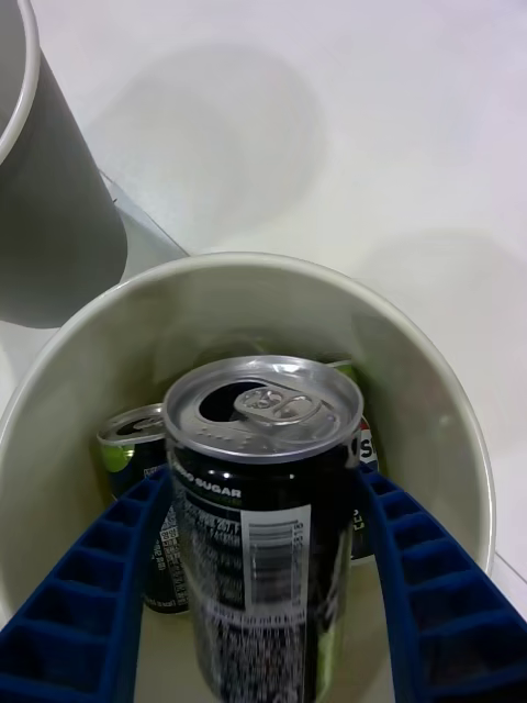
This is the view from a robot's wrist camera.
Q: What's the distance to point (222, 145) from the camera position? Report lengths in centimetres.
A: Roughly 44.8 centimetres
Q: Guess how far point (63, 245) is from the lens. Report lengths in centimetres.
A: Roughly 30.0 centimetres
Q: Work out how far point (445, 181) is from the camera's viewpoint. Report lengths in centimetres.
A: Roughly 44.1 centimetres
Q: please estimate depth for point (225, 69)
Report lengths in centimetres.
A: Roughly 46.4 centimetres
Q: What's the range from the camera to point (430, 467)? Report lengths in centimetres.
A: Roughly 21.4 centimetres
Q: If you stretched a string from point (430, 467) straight to point (222, 145), how long would it be? Report lengths in centimetres.
A: Roughly 38.2 centimetres
Q: Please tell me the depth of point (312, 296) as seen from the camera. Report lengths in centimetres.
A: Roughly 21.0 centimetres
Q: Is distance camera to point (130, 358) smaller than 13 centimetres?
A: No
